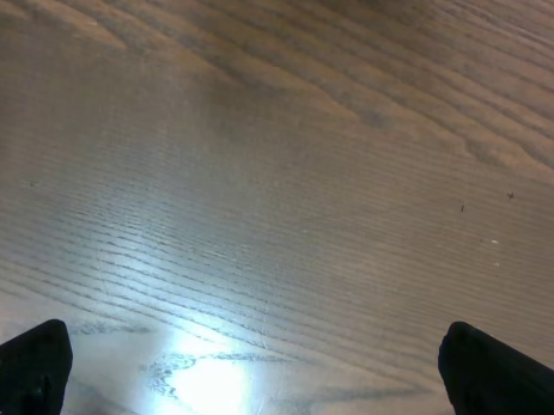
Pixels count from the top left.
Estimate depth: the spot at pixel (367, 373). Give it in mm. 304
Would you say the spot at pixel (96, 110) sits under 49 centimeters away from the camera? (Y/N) Y
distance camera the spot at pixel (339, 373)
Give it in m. 0.301
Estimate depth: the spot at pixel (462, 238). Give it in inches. 11.6
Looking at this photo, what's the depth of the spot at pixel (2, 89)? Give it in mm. 236
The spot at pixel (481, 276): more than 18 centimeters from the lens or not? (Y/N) Y
